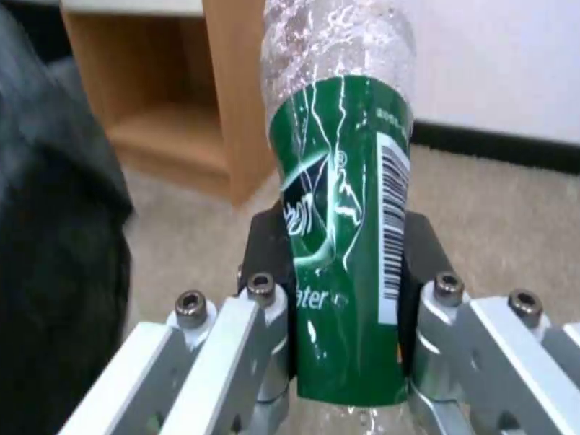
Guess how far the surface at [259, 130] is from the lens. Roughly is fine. About 73 cm.
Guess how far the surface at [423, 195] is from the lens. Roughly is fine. About 68 cm.
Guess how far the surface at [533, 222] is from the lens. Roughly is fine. About 59 cm.
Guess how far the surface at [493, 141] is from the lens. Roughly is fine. About 72 cm.
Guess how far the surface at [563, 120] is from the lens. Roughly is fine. About 65 cm.
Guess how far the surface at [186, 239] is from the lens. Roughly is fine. About 65 cm.
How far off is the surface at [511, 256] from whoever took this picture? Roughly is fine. About 55 cm.
